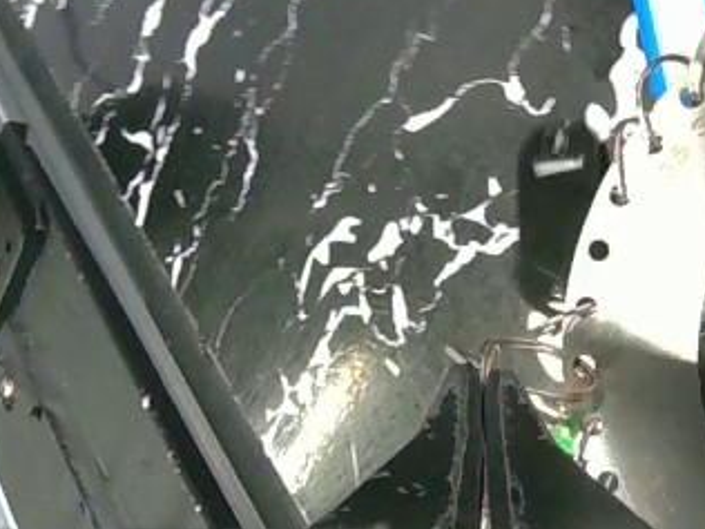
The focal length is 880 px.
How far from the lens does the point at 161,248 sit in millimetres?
347

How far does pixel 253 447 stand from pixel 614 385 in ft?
0.546

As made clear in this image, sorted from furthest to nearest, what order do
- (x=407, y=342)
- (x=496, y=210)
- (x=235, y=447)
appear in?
(x=235, y=447) → (x=407, y=342) → (x=496, y=210)

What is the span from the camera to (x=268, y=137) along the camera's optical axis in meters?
0.298

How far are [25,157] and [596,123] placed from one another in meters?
0.308

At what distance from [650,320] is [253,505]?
0.183 m

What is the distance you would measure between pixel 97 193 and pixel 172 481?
130 millimetres

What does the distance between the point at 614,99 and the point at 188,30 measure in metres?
0.187

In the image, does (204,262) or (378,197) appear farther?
(204,262)

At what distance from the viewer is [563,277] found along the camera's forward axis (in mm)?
211

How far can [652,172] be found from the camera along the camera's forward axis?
6.68 inches

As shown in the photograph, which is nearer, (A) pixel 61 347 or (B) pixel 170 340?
(B) pixel 170 340

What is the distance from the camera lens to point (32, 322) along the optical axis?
0.419m

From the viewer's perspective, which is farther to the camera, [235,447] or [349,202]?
[235,447]

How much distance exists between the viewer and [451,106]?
239 mm

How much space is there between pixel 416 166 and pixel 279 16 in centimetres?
8.2

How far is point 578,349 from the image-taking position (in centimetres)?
17.1

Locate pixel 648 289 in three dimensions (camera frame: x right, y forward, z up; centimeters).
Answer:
(5.8, 16.7, -0.5)

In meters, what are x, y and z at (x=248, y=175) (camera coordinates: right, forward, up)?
(-0.034, 0.306, 0.030)

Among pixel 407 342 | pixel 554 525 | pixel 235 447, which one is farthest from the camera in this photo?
pixel 235 447

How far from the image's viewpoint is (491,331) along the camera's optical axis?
0.227 meters

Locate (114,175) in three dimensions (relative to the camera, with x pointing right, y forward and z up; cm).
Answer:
(-9.5, 37.3, 3.6)

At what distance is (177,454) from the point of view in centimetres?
33.6
